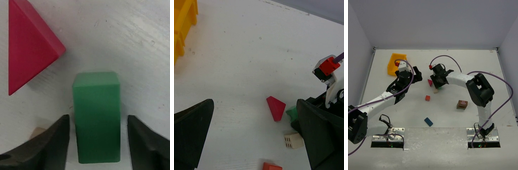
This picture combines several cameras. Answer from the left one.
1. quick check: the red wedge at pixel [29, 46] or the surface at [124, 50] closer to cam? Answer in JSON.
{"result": "red wedge at pixel [29, 46]"}
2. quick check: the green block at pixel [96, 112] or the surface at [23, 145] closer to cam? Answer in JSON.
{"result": "surface at [23, 145]"}
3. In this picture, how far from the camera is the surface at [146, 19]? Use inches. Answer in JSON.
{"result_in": 5.1}
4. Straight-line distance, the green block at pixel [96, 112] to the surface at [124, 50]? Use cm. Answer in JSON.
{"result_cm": 4.9}
